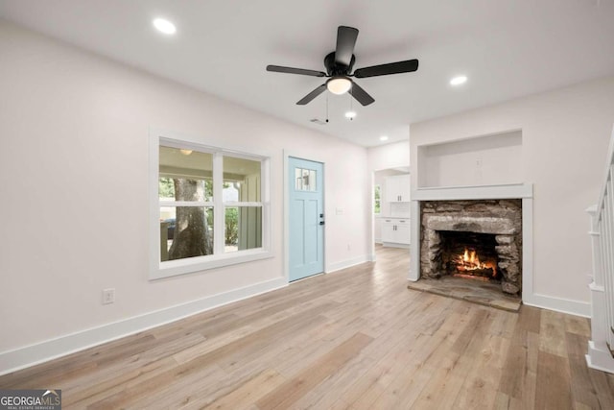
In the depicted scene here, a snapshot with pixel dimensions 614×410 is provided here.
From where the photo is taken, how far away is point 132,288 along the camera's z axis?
257cm

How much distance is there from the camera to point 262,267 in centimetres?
376

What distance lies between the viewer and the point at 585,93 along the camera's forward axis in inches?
115

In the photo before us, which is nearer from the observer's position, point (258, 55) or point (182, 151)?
point (258, 55)

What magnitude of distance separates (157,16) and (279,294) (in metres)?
3.35

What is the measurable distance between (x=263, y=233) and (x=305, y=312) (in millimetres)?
1423

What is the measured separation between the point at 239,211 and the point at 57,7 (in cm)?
261

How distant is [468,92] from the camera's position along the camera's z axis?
3.16 m

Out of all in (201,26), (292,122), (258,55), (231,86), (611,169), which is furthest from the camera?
(292,122)

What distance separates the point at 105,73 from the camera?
2.43 metres

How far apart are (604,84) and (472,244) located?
2.61m

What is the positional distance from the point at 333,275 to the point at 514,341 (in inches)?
109

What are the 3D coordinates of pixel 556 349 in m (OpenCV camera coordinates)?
(2.21, 1.28, 2.20)

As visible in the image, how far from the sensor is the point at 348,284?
161 inches

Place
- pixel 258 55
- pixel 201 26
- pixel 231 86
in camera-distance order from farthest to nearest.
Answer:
pixel 231 86, pixel 258 55, pixel 201 26

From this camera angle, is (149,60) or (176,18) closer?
(176,18)

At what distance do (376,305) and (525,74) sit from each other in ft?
10.3

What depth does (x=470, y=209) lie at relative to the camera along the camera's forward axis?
378 centimetres

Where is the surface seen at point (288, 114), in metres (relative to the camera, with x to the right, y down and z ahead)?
(-0.29, -1.40, 3.85)

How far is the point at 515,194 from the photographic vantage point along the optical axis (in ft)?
10.9

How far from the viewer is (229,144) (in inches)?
133

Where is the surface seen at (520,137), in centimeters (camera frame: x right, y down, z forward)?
(307, -97, 358)

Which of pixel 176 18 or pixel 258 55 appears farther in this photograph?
pixel 258 55
